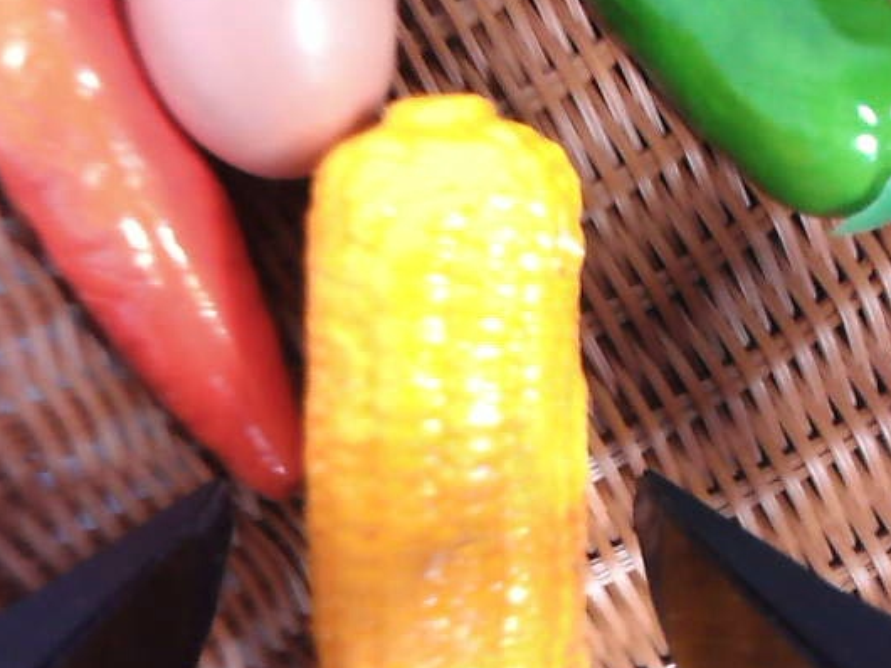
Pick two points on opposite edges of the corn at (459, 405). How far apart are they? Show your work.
Physical span ≈ 4.4 cm
Edges: (306, 405), (585, 405)
Span in the image = 585 - 306 = 279 px
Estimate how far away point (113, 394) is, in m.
0.136
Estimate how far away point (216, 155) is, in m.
0.139
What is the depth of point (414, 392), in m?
0.107
